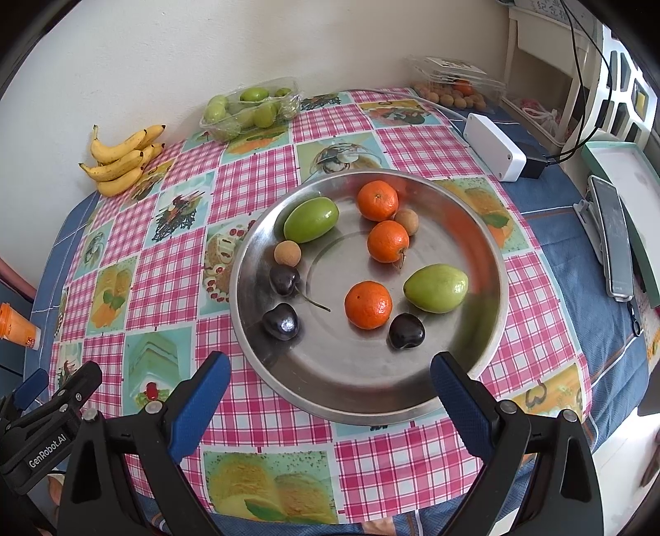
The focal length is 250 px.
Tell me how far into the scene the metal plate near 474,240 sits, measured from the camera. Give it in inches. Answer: Roughly 8.0 inches from the viewpoint.
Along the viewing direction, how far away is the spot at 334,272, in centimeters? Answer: That's 23.5 centimeters.
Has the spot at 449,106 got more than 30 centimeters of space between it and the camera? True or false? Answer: true
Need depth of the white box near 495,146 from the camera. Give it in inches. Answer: Maybe 9.6 inches.
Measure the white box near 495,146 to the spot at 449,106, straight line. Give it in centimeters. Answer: Looks like 19.6 centimeters.
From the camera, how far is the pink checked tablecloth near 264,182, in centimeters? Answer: Somewhere near 31.0 centimeters.
